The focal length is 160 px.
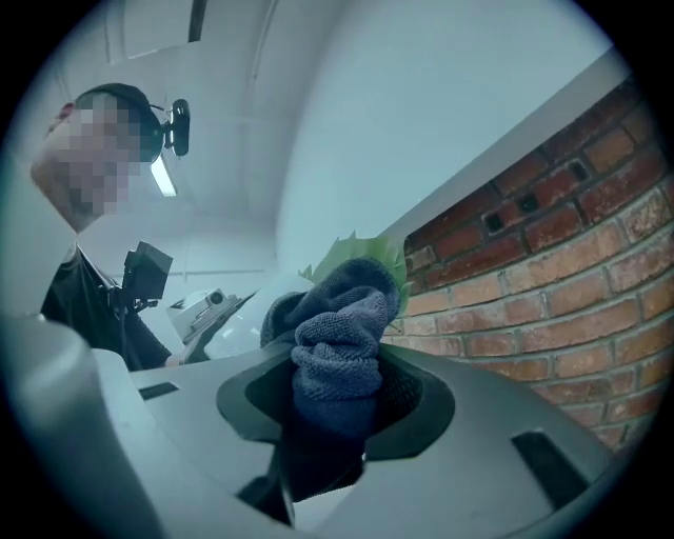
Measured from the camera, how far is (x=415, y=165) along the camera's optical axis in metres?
0.242

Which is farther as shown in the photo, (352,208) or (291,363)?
(352,208)

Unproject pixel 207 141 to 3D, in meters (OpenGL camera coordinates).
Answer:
(-1.488, 1.455, -1.273)

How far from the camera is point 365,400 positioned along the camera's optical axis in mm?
67

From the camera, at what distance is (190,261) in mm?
1981

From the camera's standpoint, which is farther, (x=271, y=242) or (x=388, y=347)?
(x=271, y=242)

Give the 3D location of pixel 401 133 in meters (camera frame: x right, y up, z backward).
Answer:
(0.137, 0.271, -0.256)

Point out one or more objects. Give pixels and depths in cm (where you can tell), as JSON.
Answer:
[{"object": "pot", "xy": [258, 304]}, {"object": "cloth", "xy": [343, 359], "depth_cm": 6.9}]

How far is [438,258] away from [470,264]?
81 millimetres

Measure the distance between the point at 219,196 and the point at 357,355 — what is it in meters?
2.927

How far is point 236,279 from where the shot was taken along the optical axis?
86.69 inches

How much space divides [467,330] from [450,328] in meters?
0.044

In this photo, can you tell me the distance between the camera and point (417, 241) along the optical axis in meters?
0.408

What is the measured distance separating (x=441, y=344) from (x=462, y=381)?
1.309ft

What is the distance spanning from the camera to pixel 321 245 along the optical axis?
2.229 feet

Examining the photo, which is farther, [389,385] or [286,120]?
[286,120]

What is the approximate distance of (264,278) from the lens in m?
2.363

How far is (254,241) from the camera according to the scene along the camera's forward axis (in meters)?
2.474
